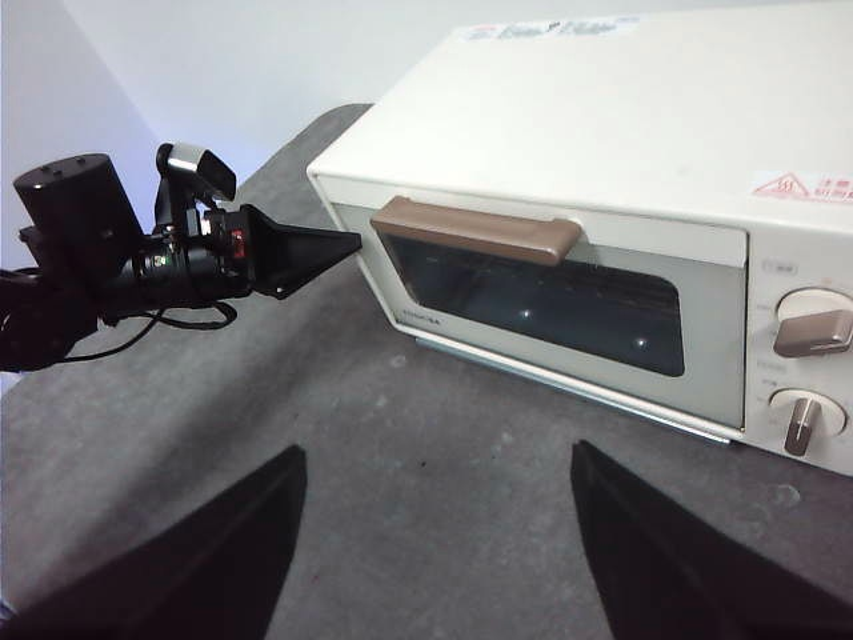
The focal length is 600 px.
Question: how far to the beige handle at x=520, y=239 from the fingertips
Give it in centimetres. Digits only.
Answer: 21.5

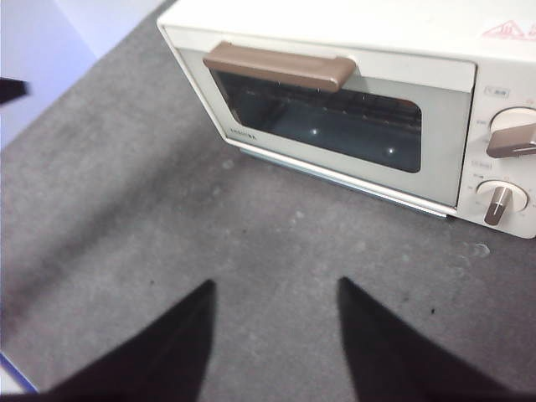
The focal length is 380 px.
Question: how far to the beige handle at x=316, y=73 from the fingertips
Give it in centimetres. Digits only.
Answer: 19.4

